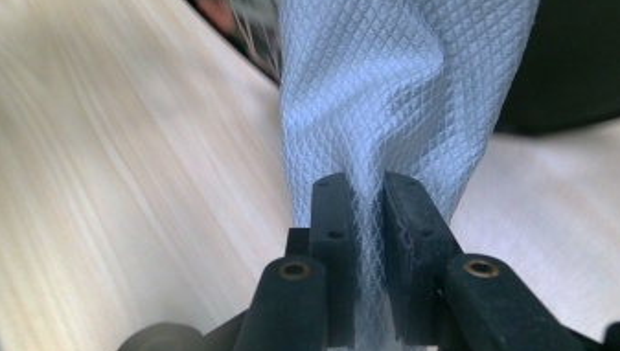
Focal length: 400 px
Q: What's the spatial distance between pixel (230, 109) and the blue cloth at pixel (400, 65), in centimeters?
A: Best guess: 10.7cm.
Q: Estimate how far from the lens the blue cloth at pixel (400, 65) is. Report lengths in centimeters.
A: Approximately 9.3cm.
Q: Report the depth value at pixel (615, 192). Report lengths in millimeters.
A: Depth: 140mm.
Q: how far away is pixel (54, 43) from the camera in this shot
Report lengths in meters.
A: I'd estimate 0.221m.
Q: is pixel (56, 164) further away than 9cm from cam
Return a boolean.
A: True
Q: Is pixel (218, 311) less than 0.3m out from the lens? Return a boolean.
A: True
